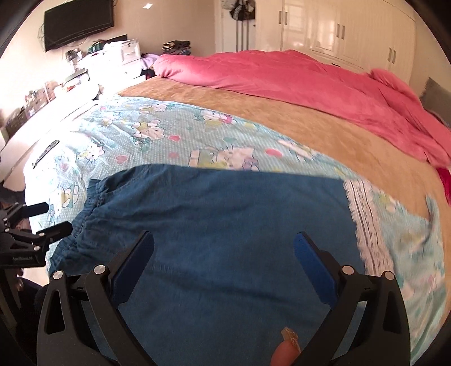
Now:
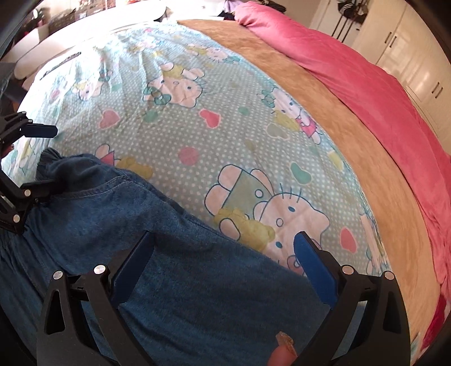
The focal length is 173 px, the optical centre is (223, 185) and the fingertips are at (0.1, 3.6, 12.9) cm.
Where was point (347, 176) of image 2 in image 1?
[259, 129]
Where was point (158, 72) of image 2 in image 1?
[134, 130]
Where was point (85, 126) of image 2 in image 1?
[108, 167]
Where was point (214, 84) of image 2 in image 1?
[168, 124]
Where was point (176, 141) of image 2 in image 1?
[164, 152]
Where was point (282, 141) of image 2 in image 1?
[214, 132]
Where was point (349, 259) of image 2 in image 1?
[286, 164]
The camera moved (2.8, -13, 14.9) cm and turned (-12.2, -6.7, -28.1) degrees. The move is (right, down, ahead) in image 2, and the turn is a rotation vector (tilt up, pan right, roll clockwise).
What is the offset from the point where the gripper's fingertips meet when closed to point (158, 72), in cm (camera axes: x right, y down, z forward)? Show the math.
In image 1: (134, 130)
Lens distortion: too large to triangulate
Estimated depth ≈ 22.4 cm
Right of the camera ≈ -10.7 cm
Down from the camera ≈ -18.4 cm
From the fingertips = (right, down, depth) − fingertips = (-10.7, -18.4, 22.4) − (0.1, 3.6, 12.9) = (-10.8, -22.0, 9.5) cm
Between the fingers? no
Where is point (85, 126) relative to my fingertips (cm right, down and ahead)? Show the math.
In image 1: (108, 167)
Lens distortion: too large to triangulate
Estimated depth ≈ 16.0 cm
Right of the camera ≈ -17.9 cm
Down from the camera ≈ -7.6 cm
From the fingertips = (right, down, depth) − fingertips = (-17.9, -7.6, 16.0) − (0.1, 3.6, 12.9) = (-18.0, -11.2, 3.1) cm
Between the fingers? no
